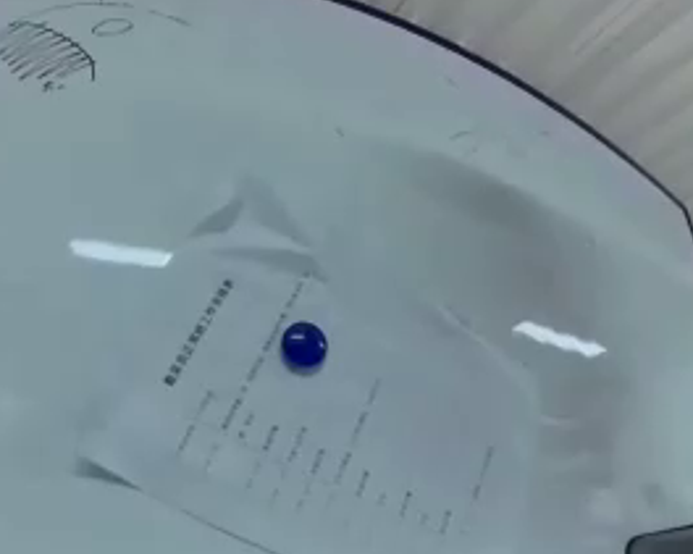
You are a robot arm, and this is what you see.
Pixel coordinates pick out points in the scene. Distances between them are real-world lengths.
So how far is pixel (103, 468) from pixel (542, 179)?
510 mm.
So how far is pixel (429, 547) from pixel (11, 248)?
330 mm.
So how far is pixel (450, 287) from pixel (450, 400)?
92 mm.
